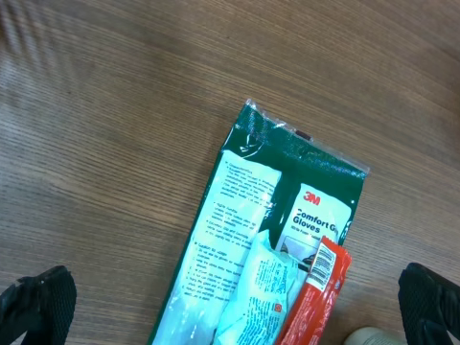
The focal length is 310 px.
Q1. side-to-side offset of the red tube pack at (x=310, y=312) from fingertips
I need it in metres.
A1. right by 0.051 m

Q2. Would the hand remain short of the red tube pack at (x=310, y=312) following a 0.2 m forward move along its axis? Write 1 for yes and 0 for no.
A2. 0

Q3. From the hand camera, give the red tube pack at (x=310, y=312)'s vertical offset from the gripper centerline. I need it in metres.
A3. down by 0.110 m

